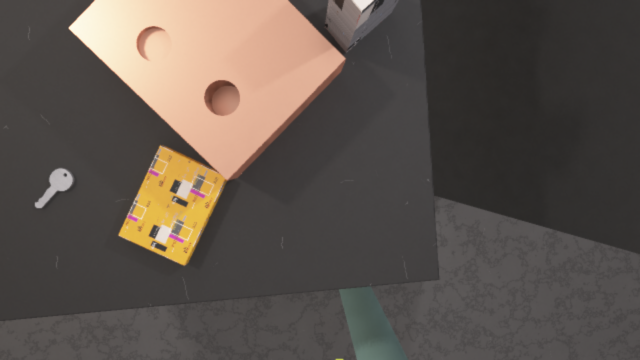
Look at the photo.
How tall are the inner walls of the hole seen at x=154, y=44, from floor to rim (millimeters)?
6mm
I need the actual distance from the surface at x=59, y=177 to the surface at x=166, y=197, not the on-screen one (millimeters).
120mm
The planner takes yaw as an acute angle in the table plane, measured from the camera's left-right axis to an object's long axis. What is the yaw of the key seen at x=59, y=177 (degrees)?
38 degrees
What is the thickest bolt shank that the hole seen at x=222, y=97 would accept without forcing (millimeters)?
34mm
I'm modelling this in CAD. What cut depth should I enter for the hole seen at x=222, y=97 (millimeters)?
30mm
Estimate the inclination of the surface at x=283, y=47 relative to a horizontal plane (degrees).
0 degrees
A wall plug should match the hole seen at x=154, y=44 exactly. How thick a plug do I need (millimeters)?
33mm
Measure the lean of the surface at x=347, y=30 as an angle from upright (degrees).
0 degrees
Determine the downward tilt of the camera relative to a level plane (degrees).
86 degrees
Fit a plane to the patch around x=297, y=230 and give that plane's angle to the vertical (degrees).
90 degrees
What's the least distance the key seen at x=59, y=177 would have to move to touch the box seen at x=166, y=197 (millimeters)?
71mm
